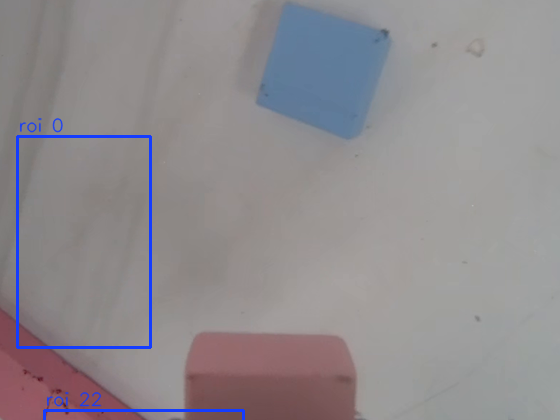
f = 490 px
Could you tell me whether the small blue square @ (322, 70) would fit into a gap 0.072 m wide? Yep.
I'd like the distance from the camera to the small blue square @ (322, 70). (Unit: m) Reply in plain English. Close to 0.135 m.
